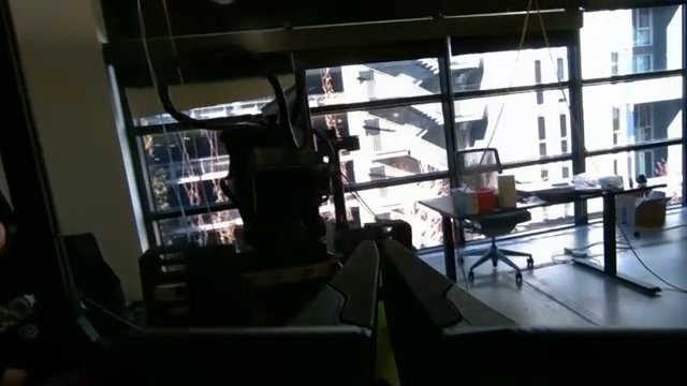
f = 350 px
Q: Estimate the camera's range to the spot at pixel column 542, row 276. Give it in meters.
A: 2.985
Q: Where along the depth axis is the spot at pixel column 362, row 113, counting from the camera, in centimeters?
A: 352.8
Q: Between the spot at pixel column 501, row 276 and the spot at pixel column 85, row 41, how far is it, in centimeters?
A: 403.2
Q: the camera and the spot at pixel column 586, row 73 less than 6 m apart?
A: Yep.
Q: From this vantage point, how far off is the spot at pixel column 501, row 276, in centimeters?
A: 308.6
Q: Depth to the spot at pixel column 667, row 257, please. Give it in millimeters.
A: 2948
